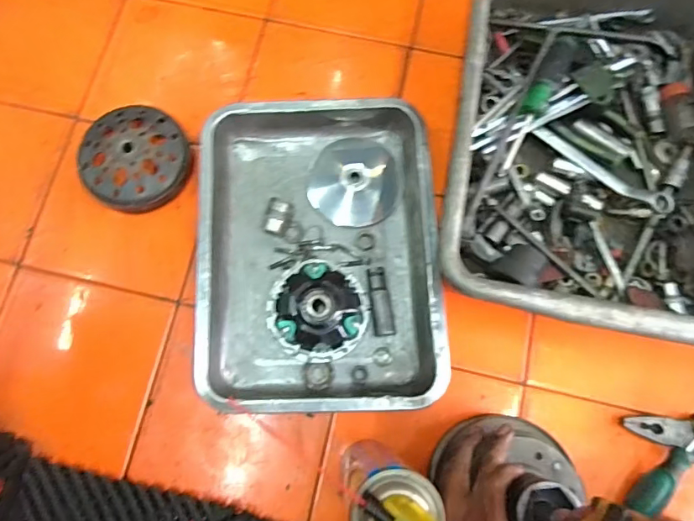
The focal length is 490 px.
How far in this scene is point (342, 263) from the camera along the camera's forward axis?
1.846ft

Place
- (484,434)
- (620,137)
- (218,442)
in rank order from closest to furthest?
1. (484,434)
2. (218,442)
3. (620,137)

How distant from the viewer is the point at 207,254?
1.736ft

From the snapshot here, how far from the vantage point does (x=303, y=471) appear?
526mm

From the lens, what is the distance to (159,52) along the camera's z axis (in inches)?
26.52

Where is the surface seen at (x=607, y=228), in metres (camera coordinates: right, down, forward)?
(0.307, -0.037, 0.599)

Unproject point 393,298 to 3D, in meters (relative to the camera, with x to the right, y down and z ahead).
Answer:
(0.052, 0.044, 0.568)

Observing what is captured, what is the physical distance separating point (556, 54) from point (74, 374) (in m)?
0.676

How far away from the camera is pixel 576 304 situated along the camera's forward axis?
427 millimetres

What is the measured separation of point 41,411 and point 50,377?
3.7 cm

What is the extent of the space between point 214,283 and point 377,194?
0.224 m

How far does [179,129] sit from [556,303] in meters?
0.456

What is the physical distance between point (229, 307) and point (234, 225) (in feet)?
0.328

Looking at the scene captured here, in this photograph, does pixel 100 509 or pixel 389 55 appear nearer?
pixel 100 509

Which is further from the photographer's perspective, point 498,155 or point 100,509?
point 498,155

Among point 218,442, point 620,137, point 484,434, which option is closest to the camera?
point 484,434

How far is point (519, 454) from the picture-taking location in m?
0.469

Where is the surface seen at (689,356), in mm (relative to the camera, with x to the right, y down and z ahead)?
(389, 110, 584)

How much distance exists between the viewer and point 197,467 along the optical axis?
0.522 m

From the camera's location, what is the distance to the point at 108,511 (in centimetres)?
49.5

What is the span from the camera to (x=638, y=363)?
1.951ft

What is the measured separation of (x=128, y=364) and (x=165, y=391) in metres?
0.061

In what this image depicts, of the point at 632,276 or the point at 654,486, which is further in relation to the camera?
the point at 632,276
